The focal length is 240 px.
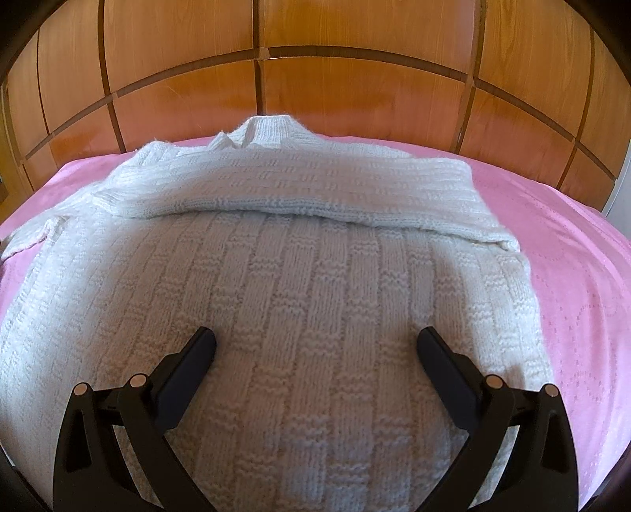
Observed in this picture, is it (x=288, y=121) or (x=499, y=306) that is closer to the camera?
(x=499, y=306)

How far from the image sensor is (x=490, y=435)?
0.039 meters

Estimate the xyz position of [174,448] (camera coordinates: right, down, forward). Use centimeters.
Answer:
(-5.7, 7.5, 6.4)

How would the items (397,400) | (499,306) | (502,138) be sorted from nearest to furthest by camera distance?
(397,400)
(499,306)
(502,138)

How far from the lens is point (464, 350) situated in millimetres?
96

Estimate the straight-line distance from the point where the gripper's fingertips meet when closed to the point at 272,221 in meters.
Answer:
0.072

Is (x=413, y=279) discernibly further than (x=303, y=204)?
No

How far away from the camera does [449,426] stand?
7.4 cm

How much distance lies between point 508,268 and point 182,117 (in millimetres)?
565

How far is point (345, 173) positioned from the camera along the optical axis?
187mm

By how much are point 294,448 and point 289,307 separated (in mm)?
64

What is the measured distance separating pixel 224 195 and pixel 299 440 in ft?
0.510

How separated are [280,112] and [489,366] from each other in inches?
18.34

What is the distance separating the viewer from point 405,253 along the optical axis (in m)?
0.135

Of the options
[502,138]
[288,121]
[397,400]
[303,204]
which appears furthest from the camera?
[502,138]

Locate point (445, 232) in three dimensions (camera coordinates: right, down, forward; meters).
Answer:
(0.085, -0.020, 0.141)

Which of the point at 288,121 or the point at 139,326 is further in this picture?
the point at 288,121

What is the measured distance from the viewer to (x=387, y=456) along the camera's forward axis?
2.70 inches

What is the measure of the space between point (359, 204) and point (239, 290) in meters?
0.091

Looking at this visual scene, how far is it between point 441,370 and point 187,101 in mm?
546

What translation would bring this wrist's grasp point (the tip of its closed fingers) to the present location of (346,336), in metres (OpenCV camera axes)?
(0.013, -0.004, -0.025)

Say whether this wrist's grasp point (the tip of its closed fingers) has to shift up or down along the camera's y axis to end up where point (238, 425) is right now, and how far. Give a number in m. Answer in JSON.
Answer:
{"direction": "down", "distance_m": 0.028}

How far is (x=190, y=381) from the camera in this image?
0.076 meters

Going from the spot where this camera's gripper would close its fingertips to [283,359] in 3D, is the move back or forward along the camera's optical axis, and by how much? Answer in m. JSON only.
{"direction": "back", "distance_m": 0.032}

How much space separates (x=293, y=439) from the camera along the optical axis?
2.93 inches

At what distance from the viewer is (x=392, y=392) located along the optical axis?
3.42 inches

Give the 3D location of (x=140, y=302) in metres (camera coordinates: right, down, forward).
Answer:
(-0.100, 0.022, 0.112)
